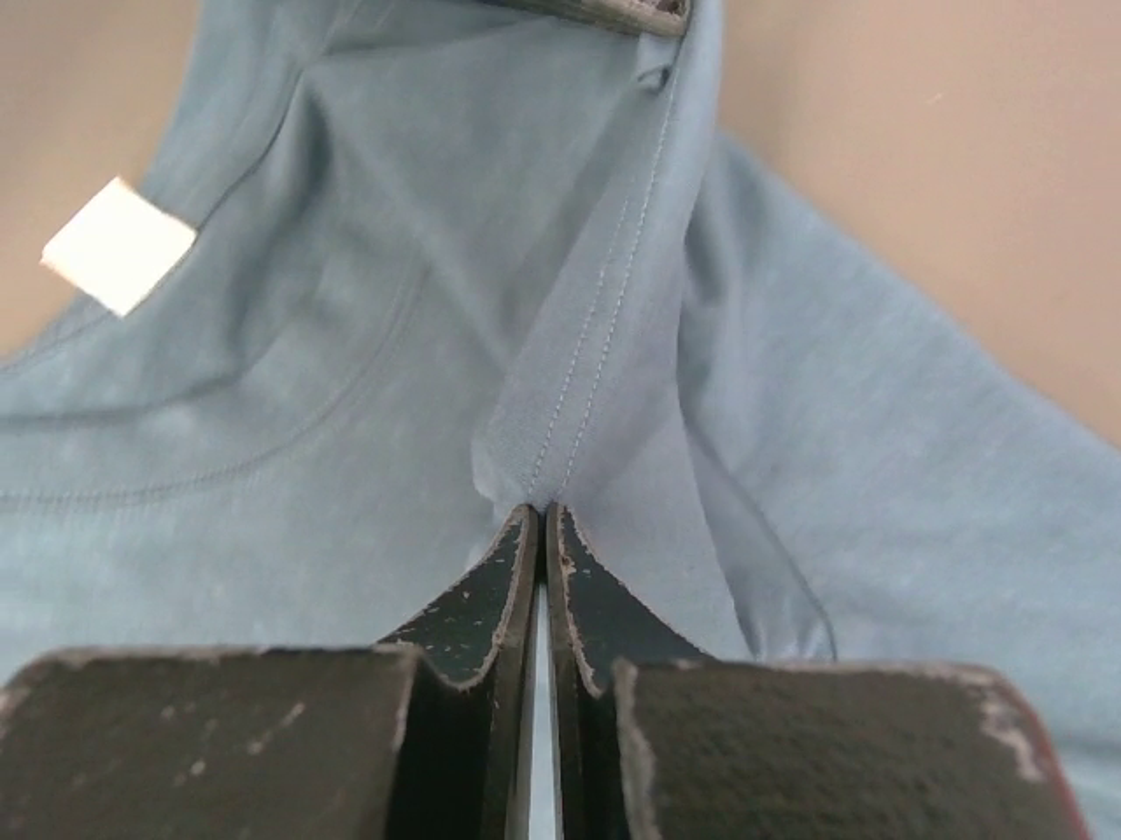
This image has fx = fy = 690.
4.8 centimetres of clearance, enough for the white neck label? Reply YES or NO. YES
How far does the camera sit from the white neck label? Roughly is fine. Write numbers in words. Eighteen centimetres
